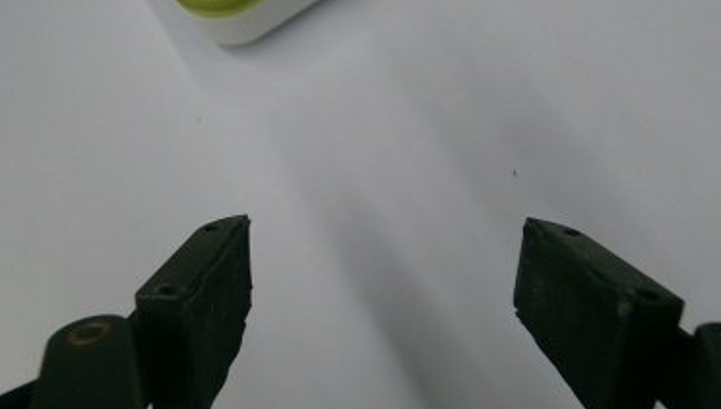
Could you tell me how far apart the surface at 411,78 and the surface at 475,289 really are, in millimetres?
Roughly 93 millimetres in a straight line.
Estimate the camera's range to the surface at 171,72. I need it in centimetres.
The camera is 19.5 centimetres from the surface at 171,72.
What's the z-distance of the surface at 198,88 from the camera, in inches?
Somewhere near 7.6 inches.
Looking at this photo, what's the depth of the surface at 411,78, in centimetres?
Maybe 18.6 centimetres.
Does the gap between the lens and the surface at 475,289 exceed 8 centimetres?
yes
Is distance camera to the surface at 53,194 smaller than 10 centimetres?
no
